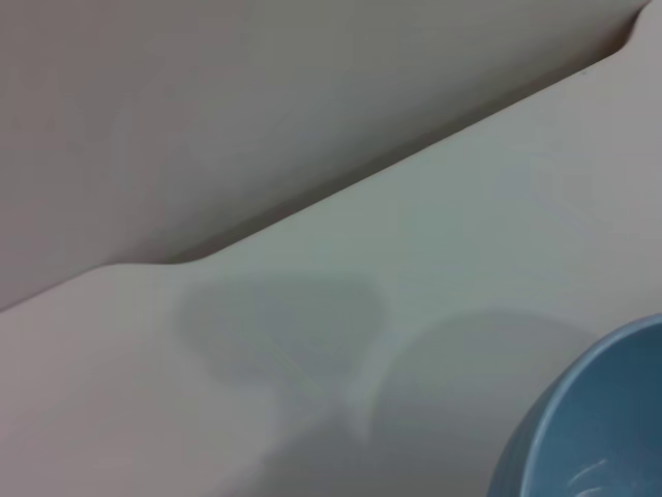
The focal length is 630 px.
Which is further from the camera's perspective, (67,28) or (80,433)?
(80,433)

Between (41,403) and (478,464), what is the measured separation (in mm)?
217

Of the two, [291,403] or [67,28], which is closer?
[67,28]

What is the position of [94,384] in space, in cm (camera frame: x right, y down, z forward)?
(-11.6, 6.8, 32.2)

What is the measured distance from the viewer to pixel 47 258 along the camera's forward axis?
1.079 ft

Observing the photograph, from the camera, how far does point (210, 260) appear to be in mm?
357

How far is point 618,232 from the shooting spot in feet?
1.194

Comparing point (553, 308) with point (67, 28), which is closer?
point (67, 28)

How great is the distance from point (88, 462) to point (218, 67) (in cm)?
19.5

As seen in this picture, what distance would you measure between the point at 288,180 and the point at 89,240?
12.0 centimetres

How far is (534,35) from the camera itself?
0.398 m

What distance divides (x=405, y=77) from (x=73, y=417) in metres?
0.253

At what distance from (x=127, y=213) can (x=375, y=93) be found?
0.152 metres

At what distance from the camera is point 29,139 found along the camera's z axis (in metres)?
0.259

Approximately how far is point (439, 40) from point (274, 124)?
10.2 cm

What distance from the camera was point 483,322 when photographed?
1.109 feet

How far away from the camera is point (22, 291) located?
341 millimetres

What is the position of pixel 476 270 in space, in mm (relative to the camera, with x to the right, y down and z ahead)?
(85, 11, 353)

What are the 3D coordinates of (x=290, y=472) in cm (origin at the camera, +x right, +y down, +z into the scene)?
(-1.6, 10.6, 30.2)

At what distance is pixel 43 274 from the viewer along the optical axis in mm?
339

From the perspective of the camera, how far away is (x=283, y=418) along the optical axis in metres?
0.314
